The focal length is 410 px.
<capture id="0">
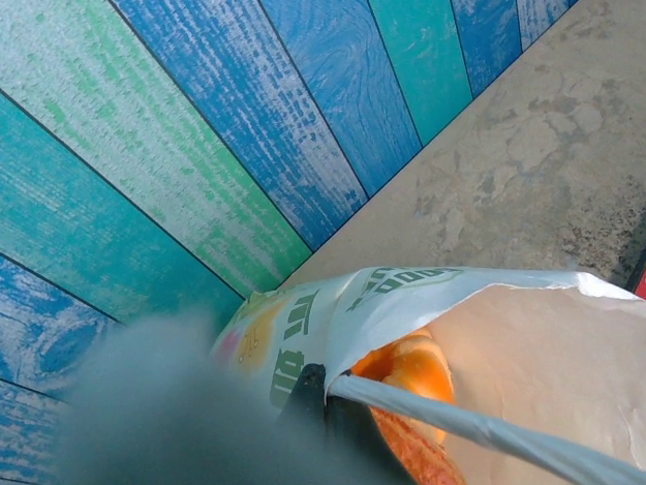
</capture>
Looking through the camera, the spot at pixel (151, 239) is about 37.0 centimeters away.
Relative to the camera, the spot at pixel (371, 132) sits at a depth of 45.2 centimeters.
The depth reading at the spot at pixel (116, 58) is 29.3 centimeters.
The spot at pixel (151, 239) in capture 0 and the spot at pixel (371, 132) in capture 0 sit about 25.7 centimeters from each other.
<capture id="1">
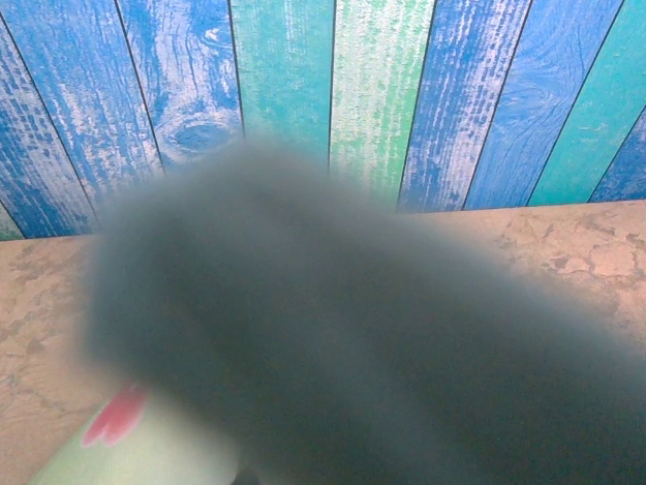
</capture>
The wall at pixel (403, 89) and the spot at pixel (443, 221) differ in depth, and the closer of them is the wall at pixel (403, 89).
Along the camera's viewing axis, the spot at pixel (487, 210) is 53.4 centimeters out.
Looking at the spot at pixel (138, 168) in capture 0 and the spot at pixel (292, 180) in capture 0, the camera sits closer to the spot at pixel (138, 168) in capture 0.
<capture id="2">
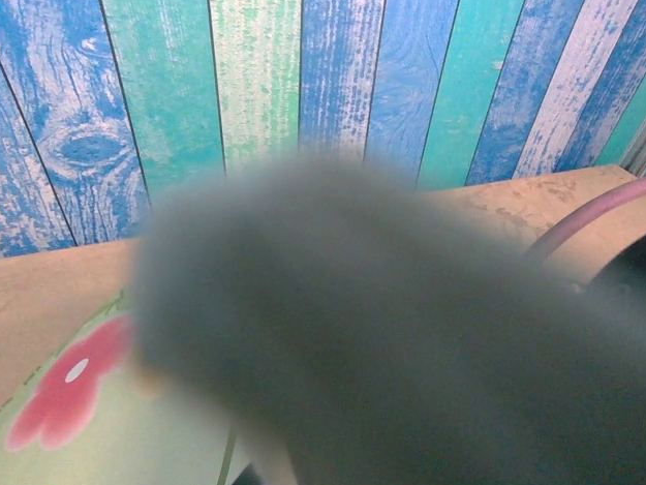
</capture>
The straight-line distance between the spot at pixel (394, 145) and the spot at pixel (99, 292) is 41.2 centimeters.
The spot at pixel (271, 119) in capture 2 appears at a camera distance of 48.4 centimeters.
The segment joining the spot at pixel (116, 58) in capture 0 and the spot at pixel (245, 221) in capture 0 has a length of 18.1 centimeters.
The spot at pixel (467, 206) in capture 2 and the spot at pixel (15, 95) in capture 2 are 55.7 centimeters apart.
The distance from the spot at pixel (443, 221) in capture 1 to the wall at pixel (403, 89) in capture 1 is 17.4 centimeters.
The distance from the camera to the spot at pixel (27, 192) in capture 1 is 45.9 centimeters.
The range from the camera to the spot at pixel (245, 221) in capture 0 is 41.6 centimeters.
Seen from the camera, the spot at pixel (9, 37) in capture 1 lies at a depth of 35.2 centimeters.
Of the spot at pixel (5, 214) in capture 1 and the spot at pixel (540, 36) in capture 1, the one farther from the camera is the spot at pixel (5, 214) in capture 1.
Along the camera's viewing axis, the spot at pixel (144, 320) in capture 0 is 40.4 centimeters out.
